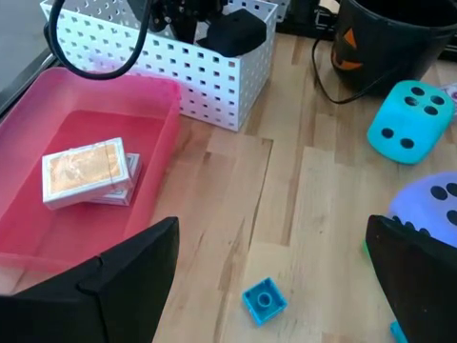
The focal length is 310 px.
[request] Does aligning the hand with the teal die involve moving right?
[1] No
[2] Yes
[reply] 2
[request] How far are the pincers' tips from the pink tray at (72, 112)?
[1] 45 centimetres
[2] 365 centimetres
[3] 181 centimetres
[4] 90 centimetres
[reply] 1
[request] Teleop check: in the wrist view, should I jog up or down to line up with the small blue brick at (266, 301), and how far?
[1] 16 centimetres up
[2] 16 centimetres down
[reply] 2
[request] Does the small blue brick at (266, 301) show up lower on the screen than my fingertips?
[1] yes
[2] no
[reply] 1
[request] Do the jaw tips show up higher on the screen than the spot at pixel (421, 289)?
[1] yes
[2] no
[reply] 1
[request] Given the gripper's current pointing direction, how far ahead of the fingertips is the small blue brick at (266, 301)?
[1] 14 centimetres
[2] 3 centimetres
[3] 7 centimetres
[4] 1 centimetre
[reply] 1
